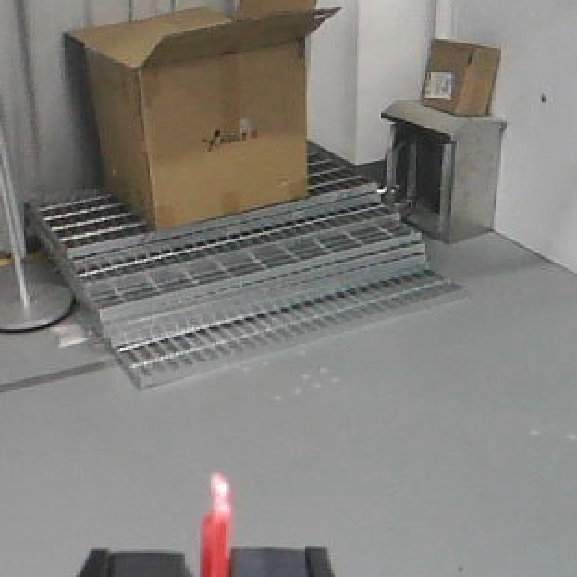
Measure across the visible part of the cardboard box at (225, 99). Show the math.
Actual size: about 60.8 cm
Edge pixels: (99, 130), (304, 81)
Size in pixels = sqrt((304 - 99)^2 + (130 - 81)^2) = 211 px
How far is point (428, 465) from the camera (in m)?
1.847
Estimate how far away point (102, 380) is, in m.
2.220
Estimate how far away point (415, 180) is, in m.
2.889
